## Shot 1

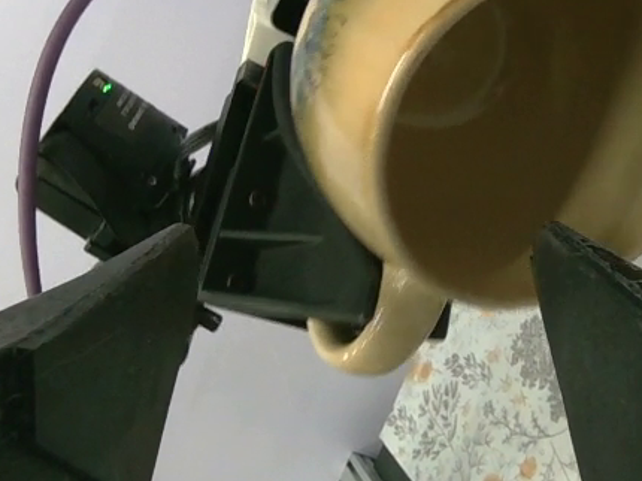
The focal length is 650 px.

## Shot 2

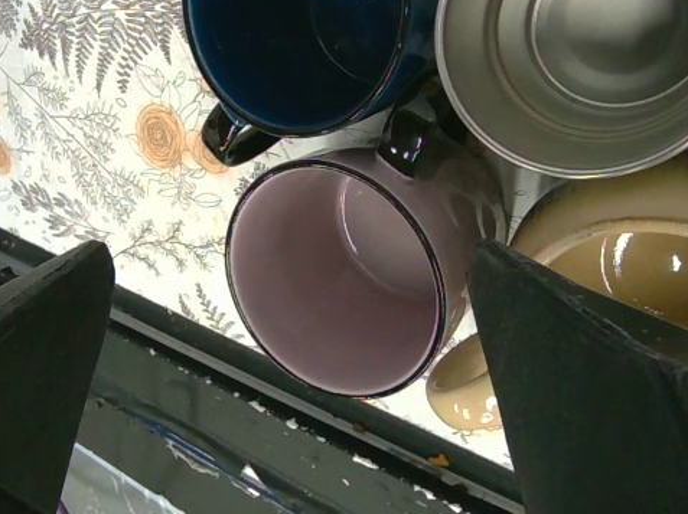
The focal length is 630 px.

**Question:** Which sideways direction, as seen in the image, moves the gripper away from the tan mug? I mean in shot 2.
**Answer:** left

